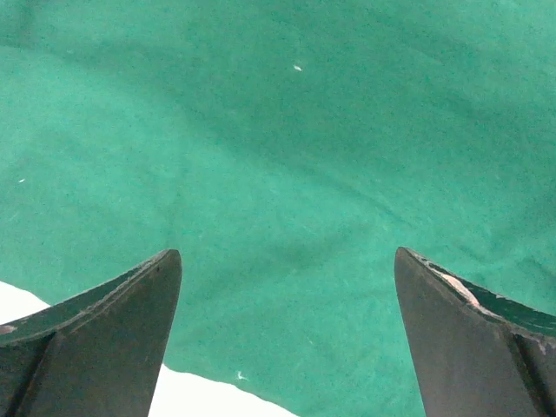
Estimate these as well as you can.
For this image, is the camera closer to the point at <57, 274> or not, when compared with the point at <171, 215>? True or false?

false

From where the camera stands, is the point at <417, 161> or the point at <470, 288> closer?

point at <470, 288>

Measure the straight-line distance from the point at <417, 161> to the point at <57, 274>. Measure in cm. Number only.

32.4

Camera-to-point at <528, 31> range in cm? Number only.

17.1

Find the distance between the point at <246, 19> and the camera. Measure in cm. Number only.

20.2

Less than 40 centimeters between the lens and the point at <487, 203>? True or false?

true

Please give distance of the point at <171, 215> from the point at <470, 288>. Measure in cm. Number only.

22.4

